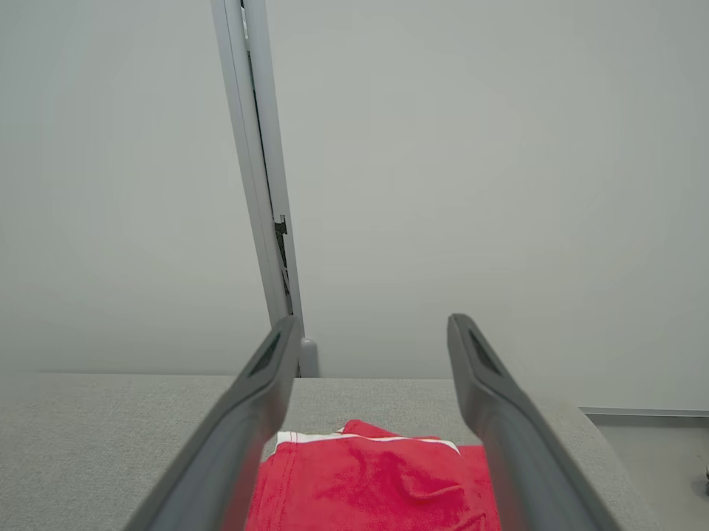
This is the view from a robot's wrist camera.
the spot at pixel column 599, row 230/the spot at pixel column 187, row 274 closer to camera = the spot at pixel column 599, row 230
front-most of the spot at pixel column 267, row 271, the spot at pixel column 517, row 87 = the spot at pixel column 517, row 87
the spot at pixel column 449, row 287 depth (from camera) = 69 centimeters
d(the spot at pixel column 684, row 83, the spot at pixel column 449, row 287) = 49 centimeters
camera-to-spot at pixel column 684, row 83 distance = 54 centimeters
